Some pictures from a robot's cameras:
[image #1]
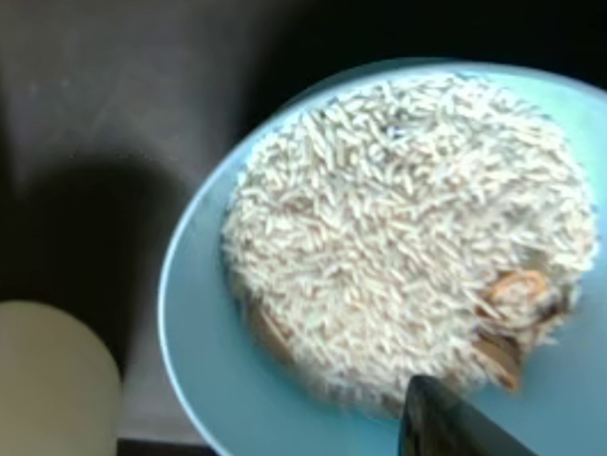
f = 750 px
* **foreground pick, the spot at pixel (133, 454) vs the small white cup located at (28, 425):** the small white cup located at (28, 425)
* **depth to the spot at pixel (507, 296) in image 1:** 0.206 m
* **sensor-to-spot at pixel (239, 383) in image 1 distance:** 0.202 m
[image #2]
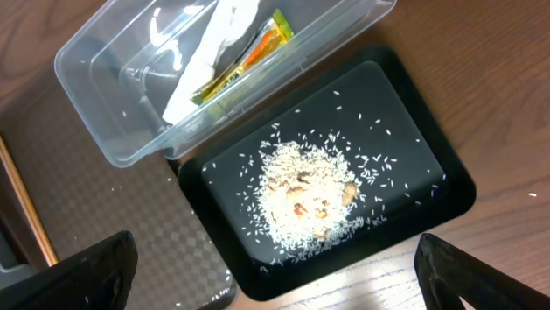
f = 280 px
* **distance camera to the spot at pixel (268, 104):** 0.333 m
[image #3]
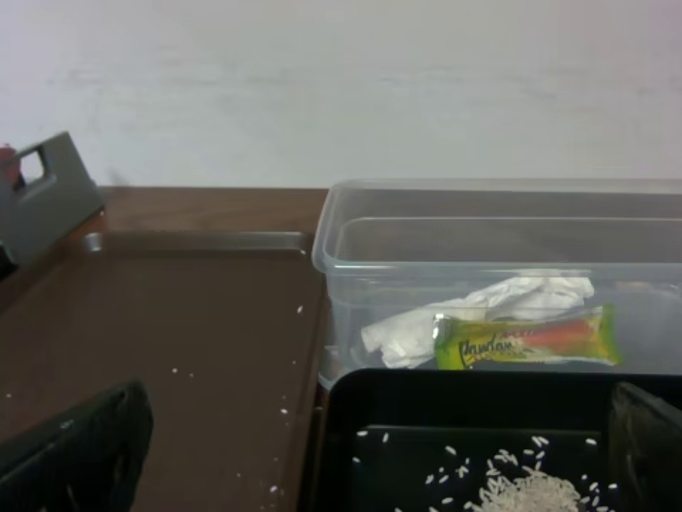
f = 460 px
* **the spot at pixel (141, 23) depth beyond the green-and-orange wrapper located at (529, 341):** 0.235 m
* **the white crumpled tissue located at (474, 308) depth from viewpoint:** 0.290 m
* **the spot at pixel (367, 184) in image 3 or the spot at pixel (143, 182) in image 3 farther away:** the spot at pixel (143, 182) in image 3
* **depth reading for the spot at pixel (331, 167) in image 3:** 0.607 m
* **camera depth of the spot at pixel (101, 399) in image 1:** 0.207 m
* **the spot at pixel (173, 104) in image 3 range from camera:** 0.593 m
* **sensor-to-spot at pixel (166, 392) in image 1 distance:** 0.235 m
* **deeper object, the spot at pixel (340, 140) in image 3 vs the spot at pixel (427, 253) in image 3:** the spot at pixel (340, 140) in image 3
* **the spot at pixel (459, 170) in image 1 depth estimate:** 0.195 m
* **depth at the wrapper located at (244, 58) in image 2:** 0.307 m
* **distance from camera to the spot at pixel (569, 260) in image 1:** 0.202 m
